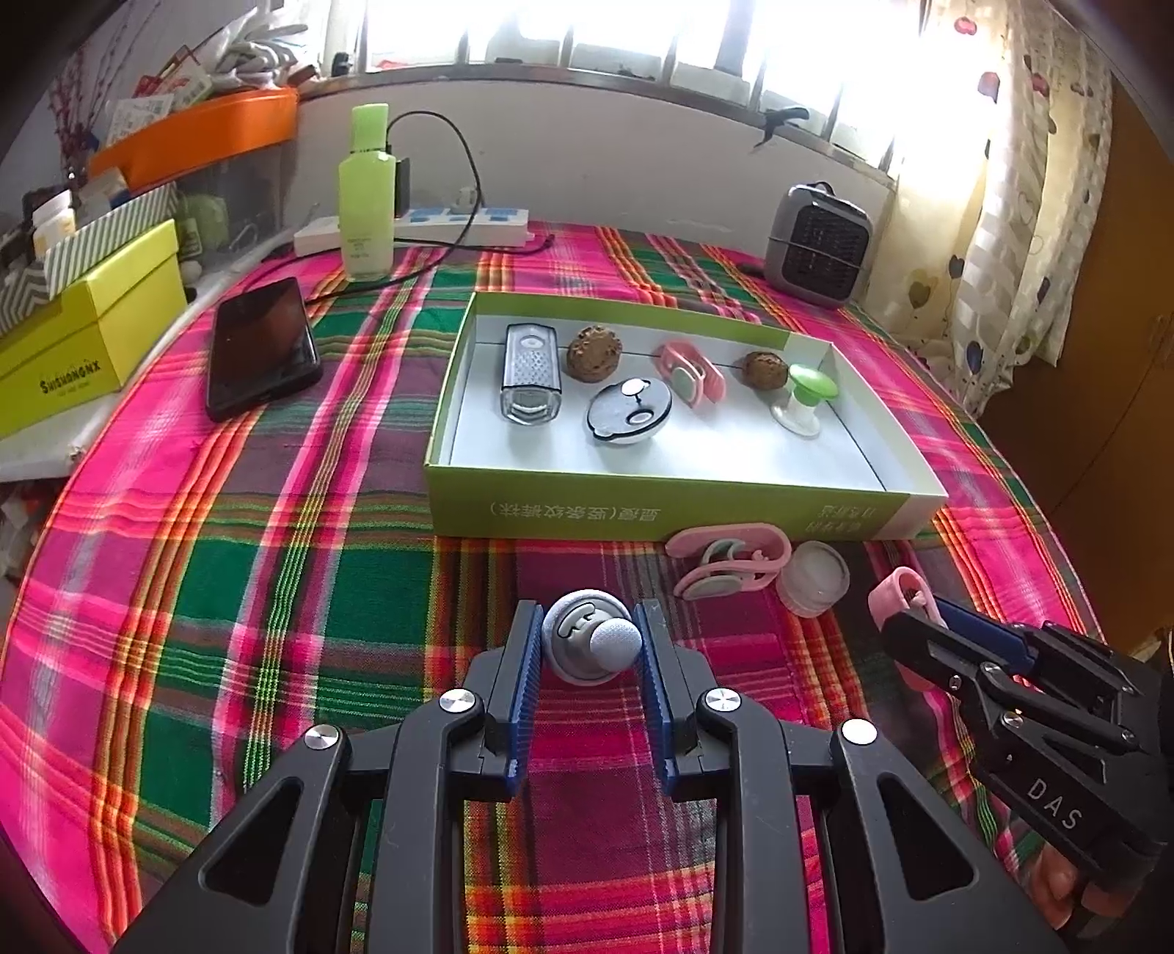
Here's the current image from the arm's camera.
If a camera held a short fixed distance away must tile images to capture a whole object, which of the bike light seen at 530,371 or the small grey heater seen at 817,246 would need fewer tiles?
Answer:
the bike light
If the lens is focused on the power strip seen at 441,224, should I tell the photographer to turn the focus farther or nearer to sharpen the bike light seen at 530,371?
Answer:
nearer
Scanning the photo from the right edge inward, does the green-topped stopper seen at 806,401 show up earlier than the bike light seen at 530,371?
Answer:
yes
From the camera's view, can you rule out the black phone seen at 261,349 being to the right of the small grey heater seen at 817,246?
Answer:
yes
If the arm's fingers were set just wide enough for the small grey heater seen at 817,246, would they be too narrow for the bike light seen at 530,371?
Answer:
no
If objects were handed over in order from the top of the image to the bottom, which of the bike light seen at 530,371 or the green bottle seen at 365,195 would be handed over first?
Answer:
the green bottle
